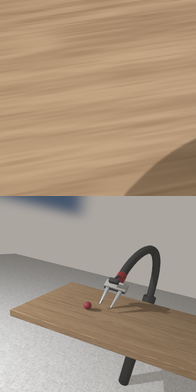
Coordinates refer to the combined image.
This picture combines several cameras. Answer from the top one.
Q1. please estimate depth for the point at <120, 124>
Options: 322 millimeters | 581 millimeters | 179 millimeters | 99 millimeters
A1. 179 millimeters

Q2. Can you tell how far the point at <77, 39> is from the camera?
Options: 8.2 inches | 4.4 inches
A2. 8.2 inches

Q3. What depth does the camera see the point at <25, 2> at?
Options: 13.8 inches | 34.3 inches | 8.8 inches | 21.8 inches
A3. 8.8 inches

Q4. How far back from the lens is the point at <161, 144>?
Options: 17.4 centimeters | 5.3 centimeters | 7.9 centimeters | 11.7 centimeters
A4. 17.4 centimeters

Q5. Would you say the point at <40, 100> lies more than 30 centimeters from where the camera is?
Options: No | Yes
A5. No

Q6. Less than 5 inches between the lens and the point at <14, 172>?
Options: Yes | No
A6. No

